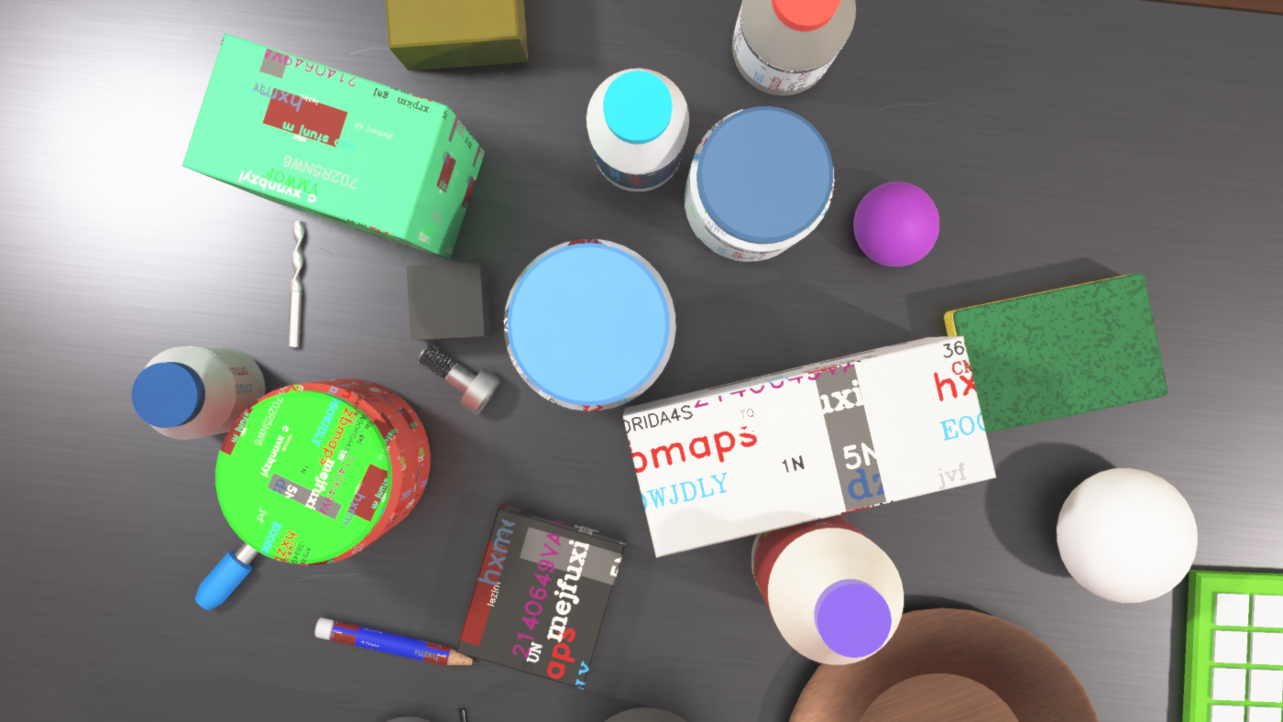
Give an estimate of the distance between the bolt at (461, 378) and the bottle at (828, 589). In cm, please. Roughly is fine. Tell me briefly. -> Roughly 24 cm in a straight line.
What's the z-distance of the cube at (448, 300) from the camera in cm? Roughly is fine. Tell me briefly. -> Around 76 cm.
Distance of the bottle at (828, 589) from the lens in cm? Roughly is fine. Tell me briefly. -> That's 62 cm.
Give the depth of the bolt at (461, 378) relative to the camera. In cm, please. Roughly is fine. Tell me briefly. -> About 78 cm.
Estimate the true distance between the cube at (448, 300) and the box at (808, 443). In cm, please. Roughly is fine. Tell me briefly. -> approx 19 cm
Looking at this photo, what's the depth of the box at (808, 443) in cm? Roughly is fine. Tell me briefly. -> Depth: 70 cm.
